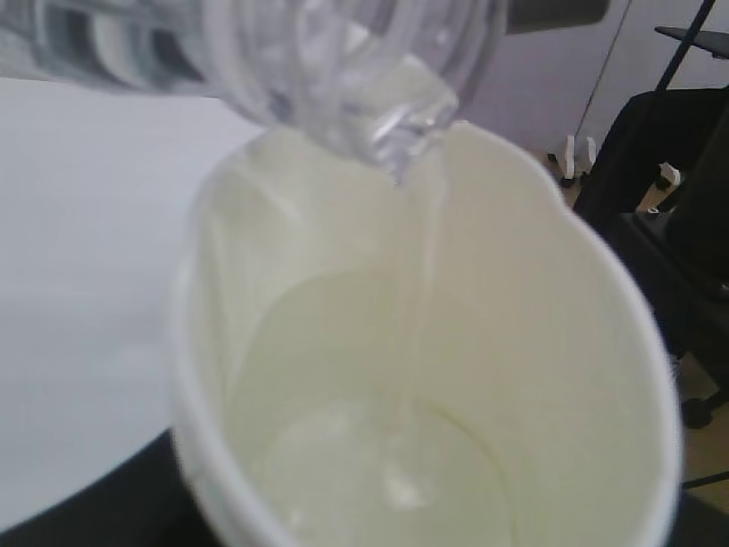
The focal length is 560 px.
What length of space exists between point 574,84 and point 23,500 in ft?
6.820

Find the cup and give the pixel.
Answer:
[548,341]

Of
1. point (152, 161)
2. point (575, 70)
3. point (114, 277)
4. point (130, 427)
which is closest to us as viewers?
point (130, 427)

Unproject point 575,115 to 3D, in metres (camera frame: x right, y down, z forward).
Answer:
(0.770, -0.508, 2.057)

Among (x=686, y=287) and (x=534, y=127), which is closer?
(x=686, y=287)

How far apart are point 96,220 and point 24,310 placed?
6.8 cm

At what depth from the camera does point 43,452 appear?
189 millimetres

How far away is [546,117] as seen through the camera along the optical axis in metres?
2.040

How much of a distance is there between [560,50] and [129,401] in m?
1.943

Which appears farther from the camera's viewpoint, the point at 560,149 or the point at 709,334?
the point at 560,149

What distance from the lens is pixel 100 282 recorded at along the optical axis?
25.6 centimetres

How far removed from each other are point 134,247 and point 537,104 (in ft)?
6.325

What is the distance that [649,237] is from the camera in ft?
1.054

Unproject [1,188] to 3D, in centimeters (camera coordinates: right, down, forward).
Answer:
(-19.1, -3.5, 29.8)

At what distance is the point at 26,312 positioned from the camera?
0.766 ft

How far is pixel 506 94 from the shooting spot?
1924 millimetres

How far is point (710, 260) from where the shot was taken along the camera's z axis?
298 millimetres

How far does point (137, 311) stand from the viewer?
0.246m
